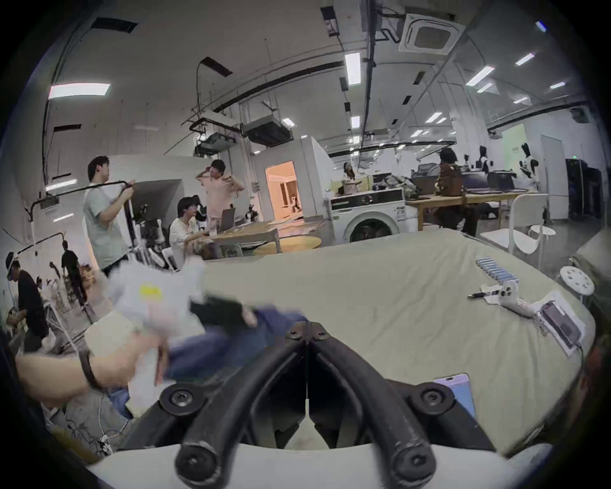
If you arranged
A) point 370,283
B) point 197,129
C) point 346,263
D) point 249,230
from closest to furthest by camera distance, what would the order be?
point 370,283, point 346,263, point 249,230, point 197,129

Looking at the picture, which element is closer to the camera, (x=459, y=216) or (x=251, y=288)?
(x=251, y=288)

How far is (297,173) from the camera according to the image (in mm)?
6106

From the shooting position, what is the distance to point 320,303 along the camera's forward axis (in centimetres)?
53.4

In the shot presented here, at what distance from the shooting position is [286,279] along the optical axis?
0.769 m

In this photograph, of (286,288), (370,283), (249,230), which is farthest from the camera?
(249,230)

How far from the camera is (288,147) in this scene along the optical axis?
5896 mm

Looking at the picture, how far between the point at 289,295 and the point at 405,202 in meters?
1.145

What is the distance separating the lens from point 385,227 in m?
1.337

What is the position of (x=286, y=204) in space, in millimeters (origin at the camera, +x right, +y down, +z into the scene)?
(-705, -1489, 6504)

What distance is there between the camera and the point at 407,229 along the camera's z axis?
1280 millimetres

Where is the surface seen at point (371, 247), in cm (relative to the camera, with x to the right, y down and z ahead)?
(35.8, 1.4, 94.2)

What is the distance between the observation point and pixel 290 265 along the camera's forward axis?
3.109 feet

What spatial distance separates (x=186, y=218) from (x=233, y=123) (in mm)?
3853

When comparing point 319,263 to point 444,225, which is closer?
point 319,263

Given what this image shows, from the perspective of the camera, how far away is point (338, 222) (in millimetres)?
1403

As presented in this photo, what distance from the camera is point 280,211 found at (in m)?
6.571

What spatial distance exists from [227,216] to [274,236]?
27.02 inches

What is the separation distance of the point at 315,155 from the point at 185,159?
14.281 feet

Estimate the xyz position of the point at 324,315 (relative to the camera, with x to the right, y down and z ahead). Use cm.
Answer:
(5.3, 19.2, 47.2)

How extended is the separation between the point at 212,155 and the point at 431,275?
7.176 m

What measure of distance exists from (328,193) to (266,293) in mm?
6214

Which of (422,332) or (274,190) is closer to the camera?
(422,332)
